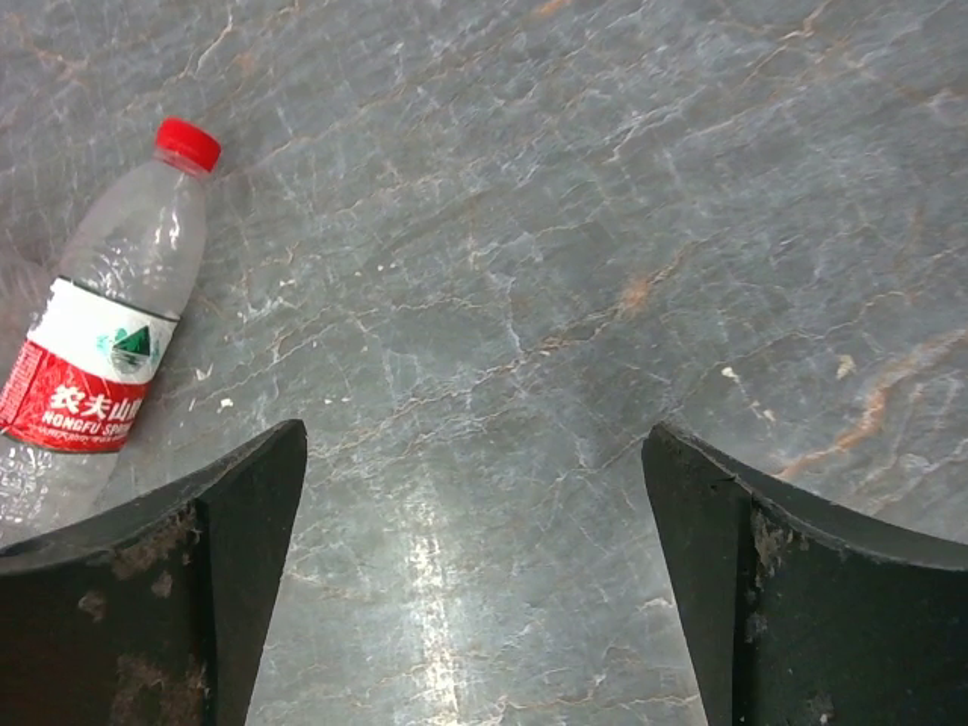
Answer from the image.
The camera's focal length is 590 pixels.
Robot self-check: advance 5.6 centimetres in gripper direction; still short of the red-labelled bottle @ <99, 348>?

Yes

